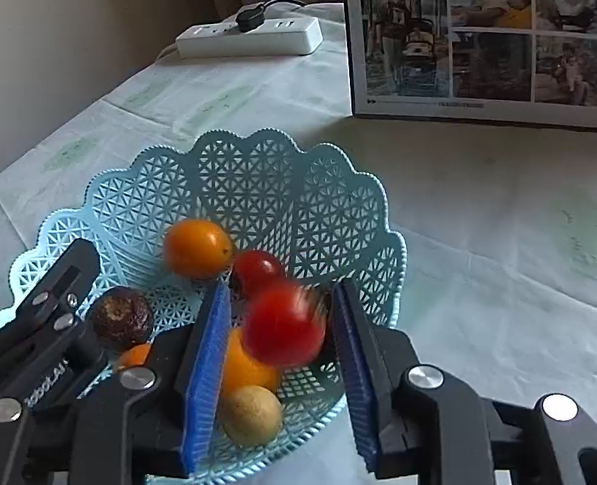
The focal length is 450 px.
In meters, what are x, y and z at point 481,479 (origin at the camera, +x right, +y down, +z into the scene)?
(0.027, 0.036, 0.056)

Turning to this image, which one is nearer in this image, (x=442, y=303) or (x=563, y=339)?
(x=563, y=339)

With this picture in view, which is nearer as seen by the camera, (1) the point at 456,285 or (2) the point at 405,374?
(2) the point at 405,374

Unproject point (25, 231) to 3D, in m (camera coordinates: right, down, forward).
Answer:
(-0.239, -0.003, 0.344)

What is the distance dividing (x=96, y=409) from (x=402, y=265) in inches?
5.32

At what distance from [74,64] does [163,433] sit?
0.820 m

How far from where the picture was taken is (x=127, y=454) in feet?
0.200

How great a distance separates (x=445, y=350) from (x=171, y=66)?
47.3 centimetres

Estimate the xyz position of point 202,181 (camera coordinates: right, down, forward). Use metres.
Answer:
(-0.063, -0.039, 0.286)

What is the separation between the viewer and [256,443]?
0.540 ft

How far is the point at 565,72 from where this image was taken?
27.3 centimetres

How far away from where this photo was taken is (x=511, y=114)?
0.307 metres

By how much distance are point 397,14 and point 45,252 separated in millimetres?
299

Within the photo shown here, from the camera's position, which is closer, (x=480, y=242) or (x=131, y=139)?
(x=480, y=242)

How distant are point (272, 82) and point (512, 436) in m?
0.412

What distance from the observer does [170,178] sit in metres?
0.285

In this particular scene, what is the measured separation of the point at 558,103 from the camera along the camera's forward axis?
11.30 inches

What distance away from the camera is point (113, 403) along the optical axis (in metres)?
0.071

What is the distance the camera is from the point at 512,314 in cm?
21.2

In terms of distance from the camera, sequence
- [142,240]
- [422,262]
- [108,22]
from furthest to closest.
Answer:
[108,22], [142,240], [422,262]

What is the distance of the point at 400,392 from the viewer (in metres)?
0.079

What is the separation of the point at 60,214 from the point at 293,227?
148 mm

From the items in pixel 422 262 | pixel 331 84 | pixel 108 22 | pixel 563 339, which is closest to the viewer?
pixel 563 339
